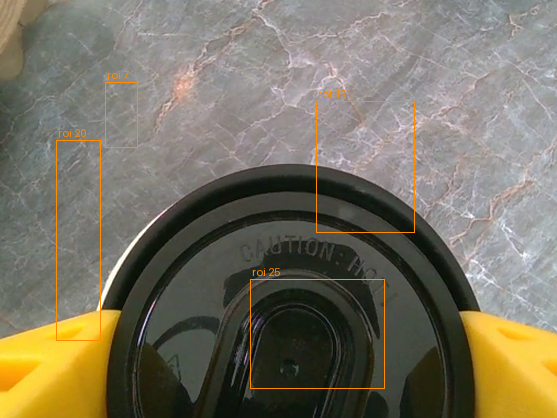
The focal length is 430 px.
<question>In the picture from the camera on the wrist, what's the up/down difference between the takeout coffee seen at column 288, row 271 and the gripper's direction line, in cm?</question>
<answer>1.7 cm up.</answer>
